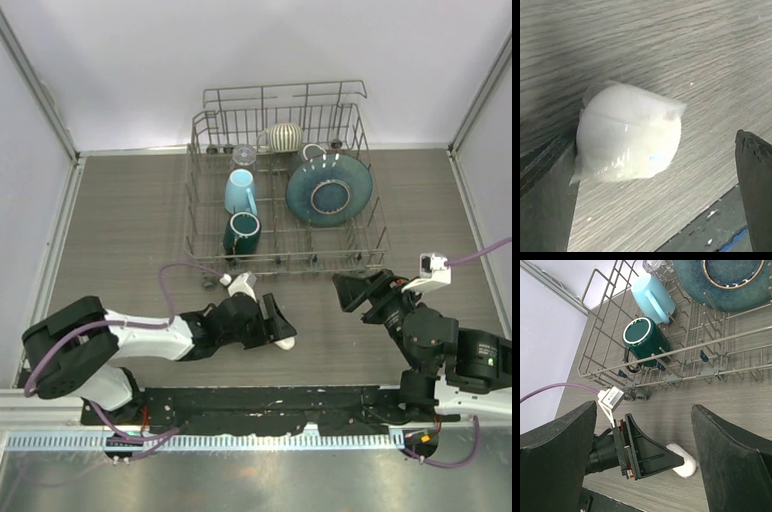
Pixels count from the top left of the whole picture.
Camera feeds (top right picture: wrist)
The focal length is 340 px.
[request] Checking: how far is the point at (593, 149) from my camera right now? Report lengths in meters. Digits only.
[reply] 0.130
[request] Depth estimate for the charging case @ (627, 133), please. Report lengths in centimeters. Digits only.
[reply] 12.9
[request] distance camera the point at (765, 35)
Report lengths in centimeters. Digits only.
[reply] 23.9
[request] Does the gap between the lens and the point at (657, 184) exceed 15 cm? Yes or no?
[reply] yes
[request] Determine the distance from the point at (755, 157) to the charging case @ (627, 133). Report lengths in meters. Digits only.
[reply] 0.047
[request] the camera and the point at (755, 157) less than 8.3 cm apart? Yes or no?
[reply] no
